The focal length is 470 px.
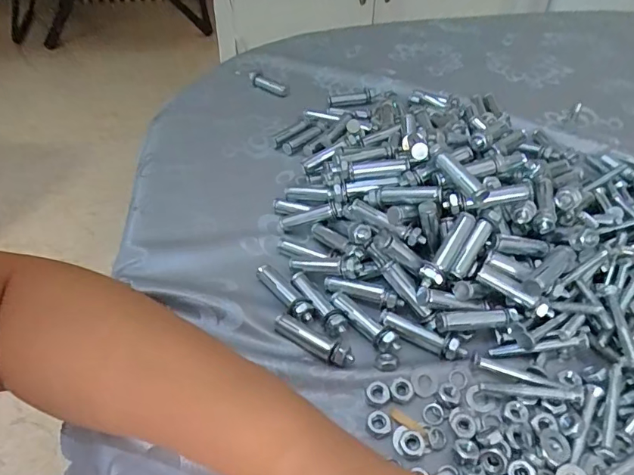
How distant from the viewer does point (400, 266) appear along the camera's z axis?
1.005 ft

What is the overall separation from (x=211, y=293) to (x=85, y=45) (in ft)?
7.948

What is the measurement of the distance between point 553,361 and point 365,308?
0.119 m

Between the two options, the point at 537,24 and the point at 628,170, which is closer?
the point at 628,170

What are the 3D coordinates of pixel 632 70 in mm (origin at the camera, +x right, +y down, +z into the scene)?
(382, -202, 569)

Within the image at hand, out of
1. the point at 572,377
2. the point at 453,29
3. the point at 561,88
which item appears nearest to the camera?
the point at 572,377

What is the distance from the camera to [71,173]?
1.509m

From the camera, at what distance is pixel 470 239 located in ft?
0.990

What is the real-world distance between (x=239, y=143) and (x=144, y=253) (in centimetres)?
15.7

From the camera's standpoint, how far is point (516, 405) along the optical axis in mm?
264

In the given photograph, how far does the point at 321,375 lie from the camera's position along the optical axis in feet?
0.909

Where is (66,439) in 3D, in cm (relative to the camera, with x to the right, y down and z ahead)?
(-15.1, 12.2, 28.3)

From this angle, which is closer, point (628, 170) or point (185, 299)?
point (185, 299)

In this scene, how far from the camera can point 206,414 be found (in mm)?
203

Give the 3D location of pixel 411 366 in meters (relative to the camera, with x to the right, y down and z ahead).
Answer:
(0.057, 0.078, 0.284)

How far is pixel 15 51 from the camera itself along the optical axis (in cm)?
219.3

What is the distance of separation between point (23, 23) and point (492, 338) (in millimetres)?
2608

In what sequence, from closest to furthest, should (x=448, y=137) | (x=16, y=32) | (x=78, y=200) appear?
(x=448, y=137) → (x=78, y=200) → (x=16, y=32)

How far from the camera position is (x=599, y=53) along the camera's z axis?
0.612 meters

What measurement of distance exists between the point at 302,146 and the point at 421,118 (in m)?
0.111

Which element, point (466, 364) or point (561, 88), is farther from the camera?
point (561, 88)

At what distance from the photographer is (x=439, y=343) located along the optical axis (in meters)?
0.291

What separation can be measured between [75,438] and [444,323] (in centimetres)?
23.1
